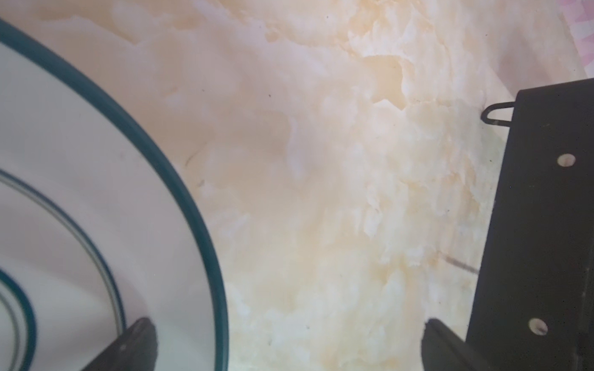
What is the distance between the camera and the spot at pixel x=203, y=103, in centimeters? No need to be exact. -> 11 centimeters
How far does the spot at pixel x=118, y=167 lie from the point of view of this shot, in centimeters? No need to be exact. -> 10 centimeters
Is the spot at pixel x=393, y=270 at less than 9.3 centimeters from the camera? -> nope
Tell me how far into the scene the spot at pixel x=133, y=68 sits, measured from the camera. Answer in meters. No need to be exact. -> 0.10 meters
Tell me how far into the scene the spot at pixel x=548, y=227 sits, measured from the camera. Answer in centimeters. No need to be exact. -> 18 centimeters
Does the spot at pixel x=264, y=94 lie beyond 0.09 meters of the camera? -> yep
